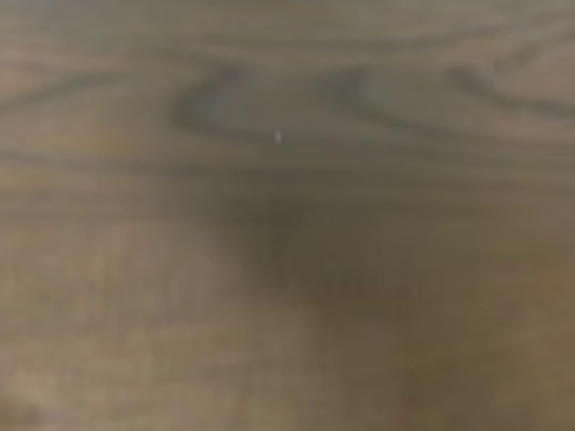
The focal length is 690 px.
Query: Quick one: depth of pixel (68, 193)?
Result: around 36.4 centimeters
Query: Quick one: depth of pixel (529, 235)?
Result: around 39.5 centimeters
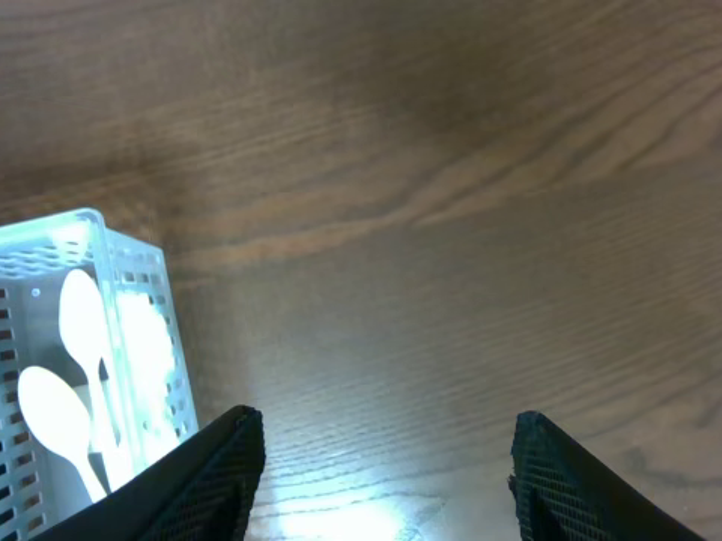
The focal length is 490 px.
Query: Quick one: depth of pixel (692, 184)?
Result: around 32.1 centimeters
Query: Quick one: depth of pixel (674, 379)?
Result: around 31.5 centimeters
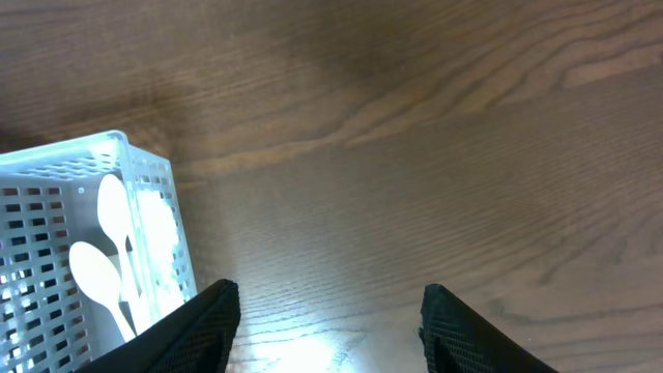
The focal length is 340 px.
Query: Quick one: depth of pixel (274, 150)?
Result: around 32.8 centimeters
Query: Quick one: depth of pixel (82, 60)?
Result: around 33.0 centimeters
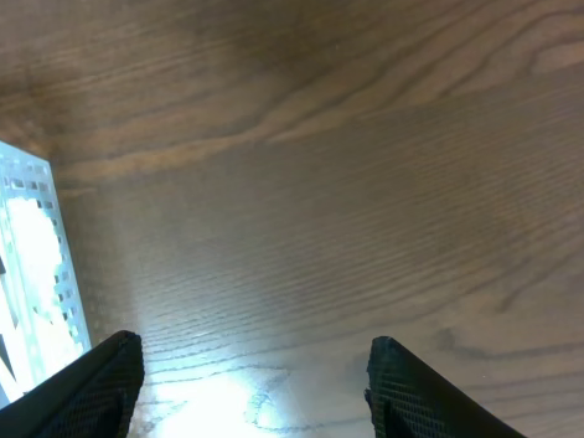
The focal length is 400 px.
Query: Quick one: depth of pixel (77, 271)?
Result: around 30.3 centimeters
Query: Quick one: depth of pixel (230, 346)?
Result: around 31.9 centimeters
